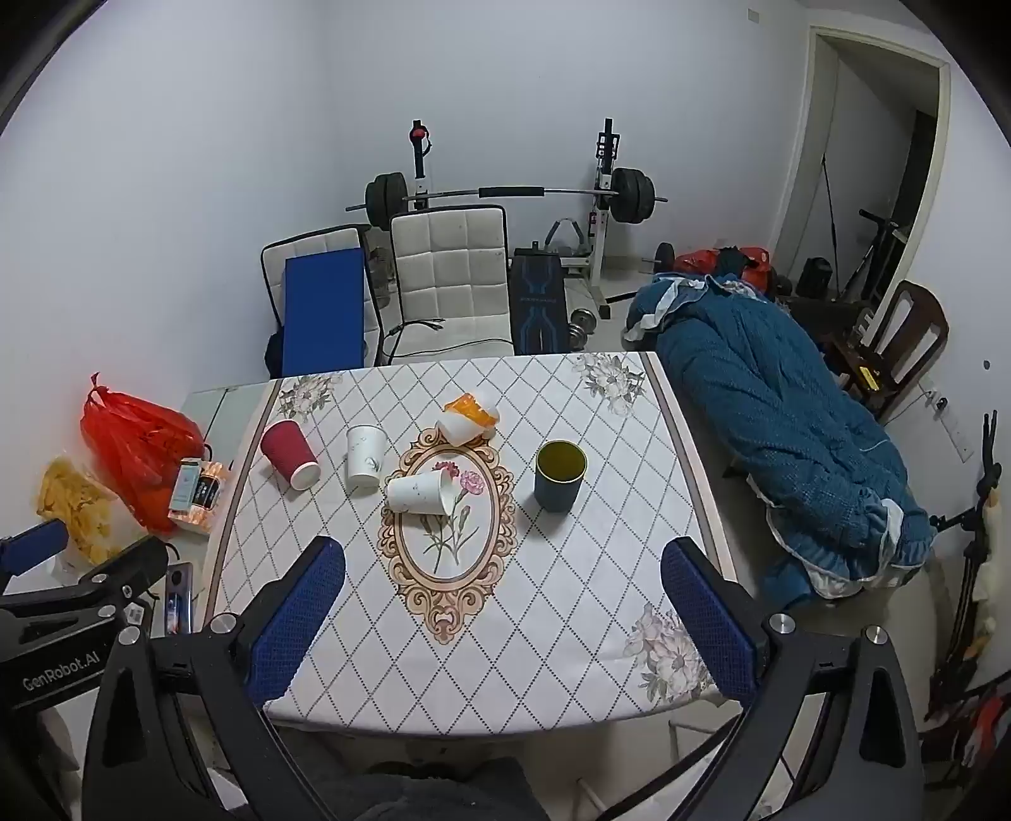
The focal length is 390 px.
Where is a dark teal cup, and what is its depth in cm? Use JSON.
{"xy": [560, 460], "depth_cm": 57.4}
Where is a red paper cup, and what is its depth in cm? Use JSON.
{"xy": [282, 443], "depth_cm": 61.7}
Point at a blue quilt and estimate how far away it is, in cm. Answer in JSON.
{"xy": [826, 468], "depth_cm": 93.3}
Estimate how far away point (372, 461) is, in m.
0.615
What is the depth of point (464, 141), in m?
1.745
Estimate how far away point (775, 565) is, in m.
1.022
